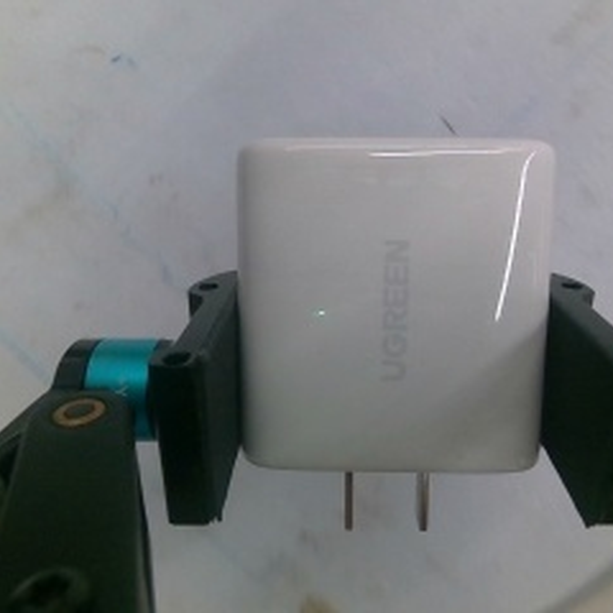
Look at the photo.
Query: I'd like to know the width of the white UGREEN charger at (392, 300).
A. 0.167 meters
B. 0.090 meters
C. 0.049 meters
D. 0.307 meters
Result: C.
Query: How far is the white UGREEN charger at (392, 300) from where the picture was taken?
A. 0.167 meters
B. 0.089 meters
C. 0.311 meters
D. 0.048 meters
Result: B.
